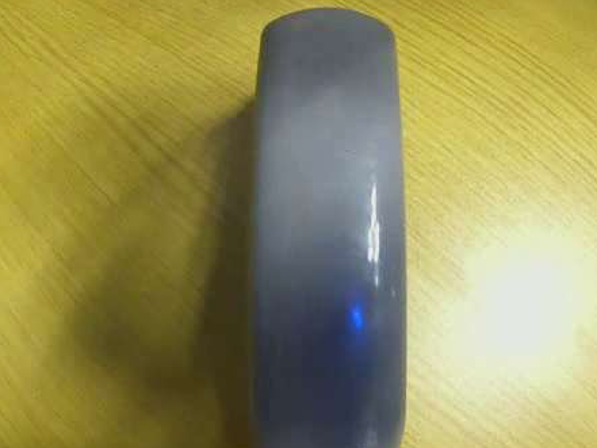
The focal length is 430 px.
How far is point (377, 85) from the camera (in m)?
0.097
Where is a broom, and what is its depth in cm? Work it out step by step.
Location: (329, 294)
Edge pixels: (253, 385), (405, 385)
Size in pixels = 405 - 253 = 152 px
Actual size ≈ 3.5 cm
Depth = focal length * actual size / size in pixels = 430 * 3.5 / 152 = 9.9 cm
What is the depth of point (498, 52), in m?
0.158
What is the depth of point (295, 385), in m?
0.091
